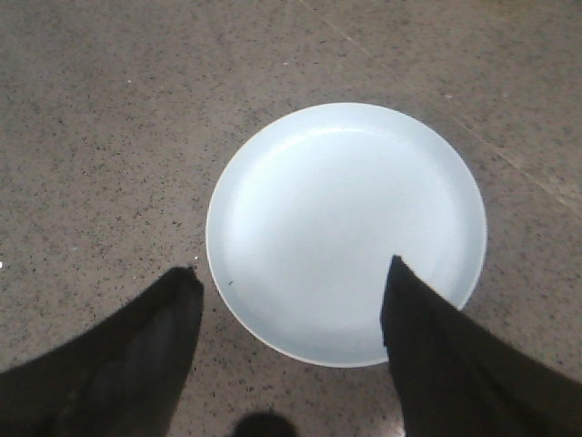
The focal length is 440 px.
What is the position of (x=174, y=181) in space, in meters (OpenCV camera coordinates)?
(-0.092, -0.013, 0.349)

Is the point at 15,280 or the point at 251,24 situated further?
the point at 251,24

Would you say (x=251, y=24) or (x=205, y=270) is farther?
(x=251, y=24)

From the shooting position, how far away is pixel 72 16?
426 mm

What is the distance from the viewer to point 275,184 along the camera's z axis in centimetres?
33.3

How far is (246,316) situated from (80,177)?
0.605 ft

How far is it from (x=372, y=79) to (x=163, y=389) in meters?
0.311

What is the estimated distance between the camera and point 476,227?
0.955 ft

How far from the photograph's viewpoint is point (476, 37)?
0.362m

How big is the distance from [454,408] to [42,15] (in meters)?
0.491

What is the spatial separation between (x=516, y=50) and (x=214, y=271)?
28.7 centimetres

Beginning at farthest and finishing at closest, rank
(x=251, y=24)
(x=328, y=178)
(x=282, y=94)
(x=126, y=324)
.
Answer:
(x=251, y=24) → (x=282, y=94) → (x=328, y=178) → (x=126, y=324)

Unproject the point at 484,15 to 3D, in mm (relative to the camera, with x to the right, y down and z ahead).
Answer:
(158, -149, 369)

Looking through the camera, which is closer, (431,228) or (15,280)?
(431,228)

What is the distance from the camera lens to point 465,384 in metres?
0.077

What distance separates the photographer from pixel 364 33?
378 millimetres

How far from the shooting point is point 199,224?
1.092 feet

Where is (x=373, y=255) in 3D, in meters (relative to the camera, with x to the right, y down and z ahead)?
(0.056, 0.039, 0.304)

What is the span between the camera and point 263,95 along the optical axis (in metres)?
0.367

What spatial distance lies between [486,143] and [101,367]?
31.6 centimetres

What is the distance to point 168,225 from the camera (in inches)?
13.22

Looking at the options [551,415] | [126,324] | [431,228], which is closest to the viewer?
[551,415]

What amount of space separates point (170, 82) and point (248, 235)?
0.159 m
